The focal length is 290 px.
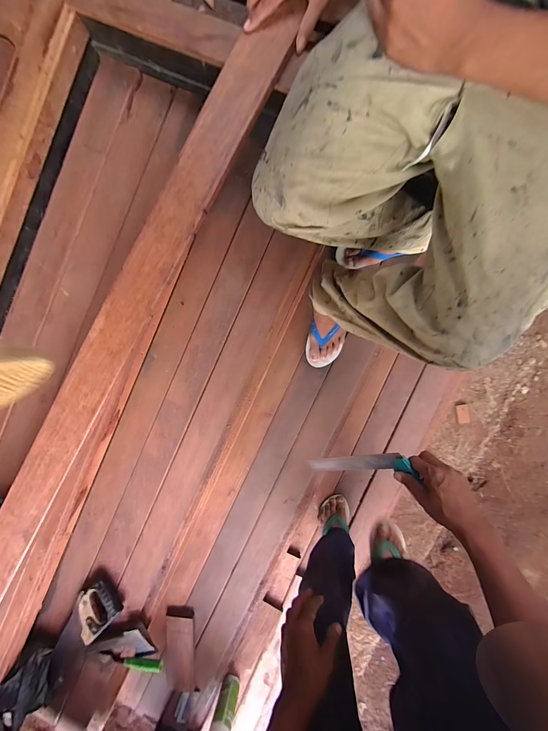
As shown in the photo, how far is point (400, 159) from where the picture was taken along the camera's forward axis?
0.439 metres

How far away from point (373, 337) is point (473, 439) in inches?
30.45

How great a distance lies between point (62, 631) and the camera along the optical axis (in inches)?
33.12

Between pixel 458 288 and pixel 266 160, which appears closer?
pixel 458 288

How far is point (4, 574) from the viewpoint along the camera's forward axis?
588 mm

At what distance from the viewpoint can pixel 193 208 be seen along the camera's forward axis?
50.4 centimetres

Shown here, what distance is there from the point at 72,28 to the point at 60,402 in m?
0.697

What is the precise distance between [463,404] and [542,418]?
0.272 meters

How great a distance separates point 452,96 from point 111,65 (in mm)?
684

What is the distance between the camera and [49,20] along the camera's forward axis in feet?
1.742

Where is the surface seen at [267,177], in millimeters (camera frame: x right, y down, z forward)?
(-10, -294, 458)

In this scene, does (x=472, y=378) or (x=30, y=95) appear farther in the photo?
(x=472, y=378)

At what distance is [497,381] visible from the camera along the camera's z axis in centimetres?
102.4

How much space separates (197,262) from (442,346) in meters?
0.593

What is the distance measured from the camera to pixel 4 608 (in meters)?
0.720

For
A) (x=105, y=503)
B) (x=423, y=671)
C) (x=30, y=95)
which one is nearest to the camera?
(x=423, y=671)

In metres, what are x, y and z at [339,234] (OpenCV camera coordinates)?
(0.122, -0.242, 0.540)

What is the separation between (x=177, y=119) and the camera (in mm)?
613

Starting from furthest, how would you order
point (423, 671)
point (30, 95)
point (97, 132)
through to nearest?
point (97, 132) > point (30, 95) > point (423, 671)

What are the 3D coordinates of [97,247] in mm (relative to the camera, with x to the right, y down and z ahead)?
(-391, -261, 649)

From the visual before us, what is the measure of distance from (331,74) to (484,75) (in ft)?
0.608

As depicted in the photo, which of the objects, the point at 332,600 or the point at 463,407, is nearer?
the point at 332,600

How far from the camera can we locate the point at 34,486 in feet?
1.877
